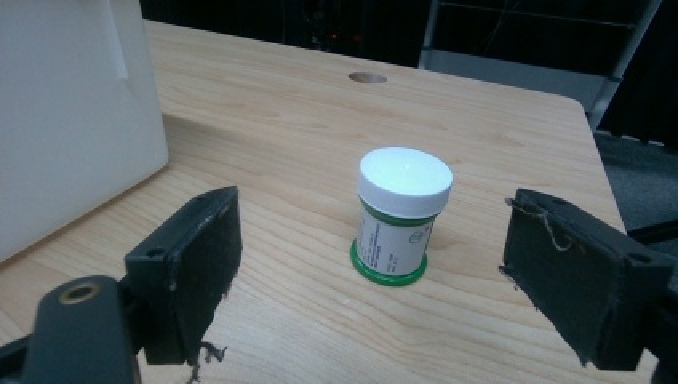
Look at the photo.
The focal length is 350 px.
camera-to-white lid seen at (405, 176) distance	6 inches
